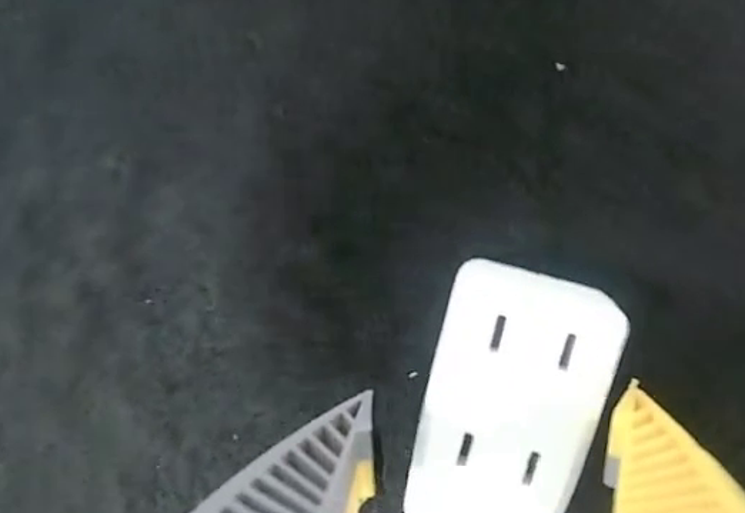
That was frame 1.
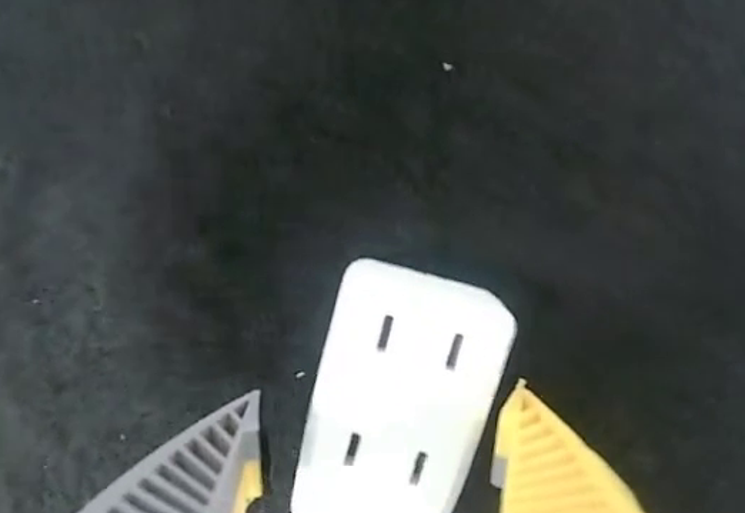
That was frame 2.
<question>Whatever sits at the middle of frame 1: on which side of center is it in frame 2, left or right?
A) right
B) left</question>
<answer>B</answer>
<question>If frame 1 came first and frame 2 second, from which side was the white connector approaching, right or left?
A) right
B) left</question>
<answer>A</answer>
